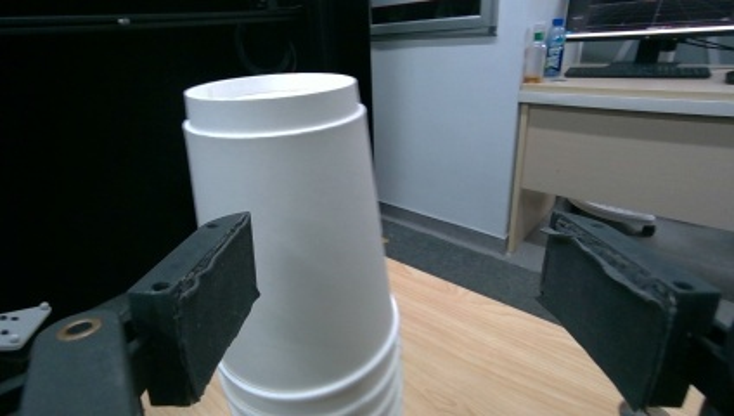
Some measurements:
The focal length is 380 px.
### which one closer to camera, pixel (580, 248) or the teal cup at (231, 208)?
not visible

